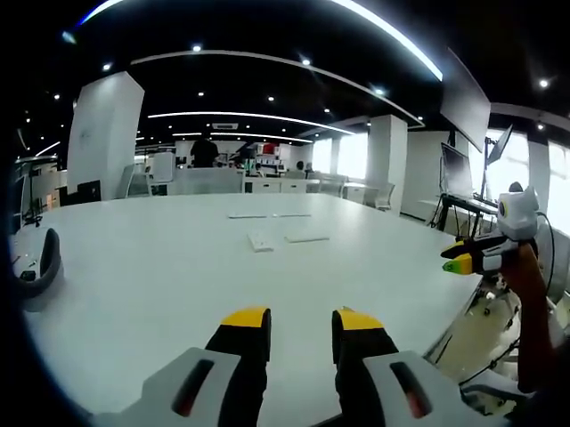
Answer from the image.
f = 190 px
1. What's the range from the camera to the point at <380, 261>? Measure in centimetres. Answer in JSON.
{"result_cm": 35.6}
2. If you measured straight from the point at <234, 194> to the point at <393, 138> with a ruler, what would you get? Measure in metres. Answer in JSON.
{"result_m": 4.201}
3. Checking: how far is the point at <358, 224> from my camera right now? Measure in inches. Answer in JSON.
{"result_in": 24.7}
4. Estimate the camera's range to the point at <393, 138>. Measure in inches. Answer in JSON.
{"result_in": 149.7}
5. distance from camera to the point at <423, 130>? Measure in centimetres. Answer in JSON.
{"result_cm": 410.0}
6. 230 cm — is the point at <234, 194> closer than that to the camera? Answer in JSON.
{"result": true}
